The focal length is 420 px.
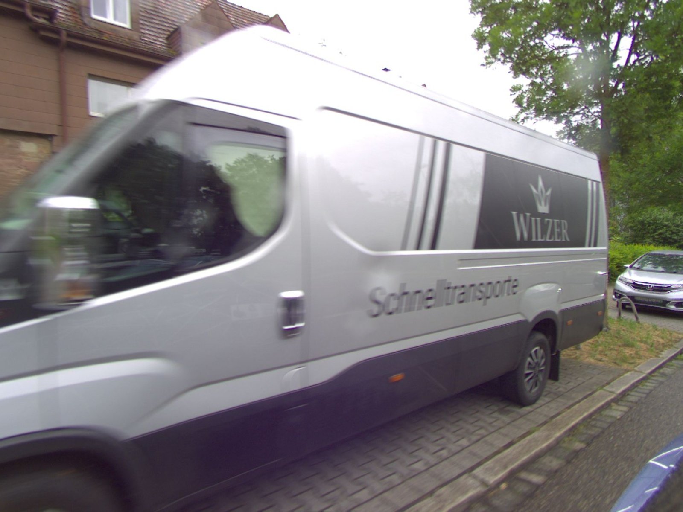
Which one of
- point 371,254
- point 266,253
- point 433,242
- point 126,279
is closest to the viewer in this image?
point 126,279

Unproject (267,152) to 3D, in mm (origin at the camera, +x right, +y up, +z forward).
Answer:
(-376, 502, 2122)

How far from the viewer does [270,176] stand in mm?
2074

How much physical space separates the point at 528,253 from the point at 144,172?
3.24 metres

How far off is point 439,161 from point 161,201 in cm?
192

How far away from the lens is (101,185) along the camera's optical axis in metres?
1.50

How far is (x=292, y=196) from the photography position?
2100 mm

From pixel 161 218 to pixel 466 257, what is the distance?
7.27 feet

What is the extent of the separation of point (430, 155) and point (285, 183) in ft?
4.06

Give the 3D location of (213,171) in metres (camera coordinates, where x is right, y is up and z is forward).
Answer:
(-0.56, 0.35, 1.82)

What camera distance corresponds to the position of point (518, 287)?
3.73m

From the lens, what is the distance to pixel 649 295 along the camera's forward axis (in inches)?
403

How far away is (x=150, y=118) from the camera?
1.68 metres

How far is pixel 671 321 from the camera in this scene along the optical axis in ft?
30.3

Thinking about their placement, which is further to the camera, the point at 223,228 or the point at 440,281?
the point at 440,281

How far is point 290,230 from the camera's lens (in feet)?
6.85

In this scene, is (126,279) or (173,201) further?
(173,201)

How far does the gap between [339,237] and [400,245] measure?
0.51 meters

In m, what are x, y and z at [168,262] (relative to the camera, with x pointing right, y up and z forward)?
(-0.72, -0.02, 1.74)

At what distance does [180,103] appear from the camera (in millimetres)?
1701

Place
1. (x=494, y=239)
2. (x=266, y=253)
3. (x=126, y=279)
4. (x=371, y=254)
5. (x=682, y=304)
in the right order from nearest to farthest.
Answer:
1. (x=126, y=279)
2. (x=266, y=253)
3. (x=371, y=254)
4. (x=494, y=239)
5. (x=682, y=304)

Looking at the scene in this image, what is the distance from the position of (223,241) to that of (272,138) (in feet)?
1.93

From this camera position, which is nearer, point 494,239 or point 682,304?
point 494,239
